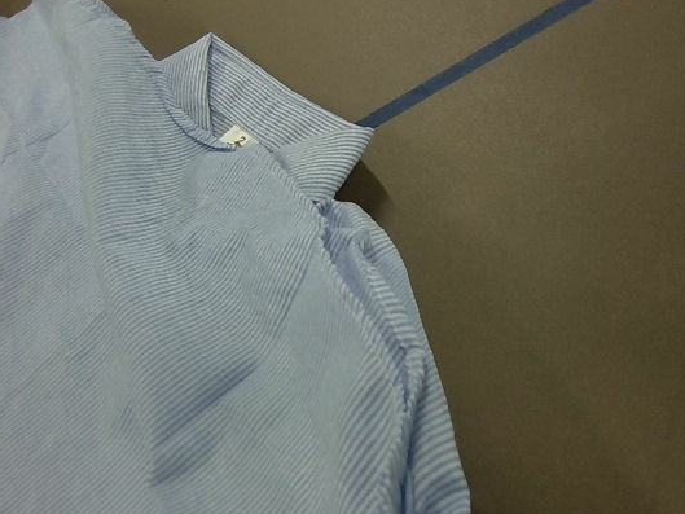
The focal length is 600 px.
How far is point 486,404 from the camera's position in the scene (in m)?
0.253

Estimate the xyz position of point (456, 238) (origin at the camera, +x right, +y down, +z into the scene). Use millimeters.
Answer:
(55, -9, 286)

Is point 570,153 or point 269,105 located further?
point 269,105

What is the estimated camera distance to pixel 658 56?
0.953ft

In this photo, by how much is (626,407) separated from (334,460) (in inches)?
4.65

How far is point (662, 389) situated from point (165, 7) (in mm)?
388

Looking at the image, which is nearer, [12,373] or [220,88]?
[12,373]

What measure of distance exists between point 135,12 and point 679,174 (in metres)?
0.368

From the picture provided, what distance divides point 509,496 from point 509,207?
129mm

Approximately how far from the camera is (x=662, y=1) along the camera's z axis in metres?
0.301

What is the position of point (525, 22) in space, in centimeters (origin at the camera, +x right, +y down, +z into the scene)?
(9.9, -12.7, 32.2)

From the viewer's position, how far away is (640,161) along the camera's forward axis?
27.3 cm

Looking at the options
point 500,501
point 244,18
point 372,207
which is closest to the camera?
point 500,501

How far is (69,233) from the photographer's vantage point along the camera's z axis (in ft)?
1.152

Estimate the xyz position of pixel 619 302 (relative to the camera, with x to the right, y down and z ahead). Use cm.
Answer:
(11.8, 1.9, 25.2)

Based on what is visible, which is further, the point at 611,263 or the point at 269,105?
the point at 269,105

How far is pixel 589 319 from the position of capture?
25.3 centimetres

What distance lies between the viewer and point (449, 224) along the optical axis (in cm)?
29.0

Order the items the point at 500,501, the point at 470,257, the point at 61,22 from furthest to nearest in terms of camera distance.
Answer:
the point at 61,22 > the point at 470,257 > the point at 500,501

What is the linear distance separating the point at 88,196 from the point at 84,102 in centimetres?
7.4

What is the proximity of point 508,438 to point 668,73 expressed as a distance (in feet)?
0.628

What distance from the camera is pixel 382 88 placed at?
335mm

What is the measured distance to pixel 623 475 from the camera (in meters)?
0.227
